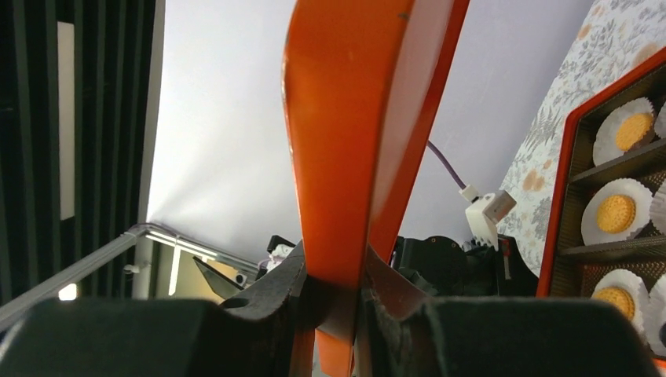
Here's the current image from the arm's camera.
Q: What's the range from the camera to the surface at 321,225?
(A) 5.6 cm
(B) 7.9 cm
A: B
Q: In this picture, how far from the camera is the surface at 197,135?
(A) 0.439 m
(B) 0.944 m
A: B
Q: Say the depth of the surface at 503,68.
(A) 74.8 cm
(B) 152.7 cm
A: A
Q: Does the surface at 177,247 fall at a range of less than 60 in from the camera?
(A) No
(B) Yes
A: B
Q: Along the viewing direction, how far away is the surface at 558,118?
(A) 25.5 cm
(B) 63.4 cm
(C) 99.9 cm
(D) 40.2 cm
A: B
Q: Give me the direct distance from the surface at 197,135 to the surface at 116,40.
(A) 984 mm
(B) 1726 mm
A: B
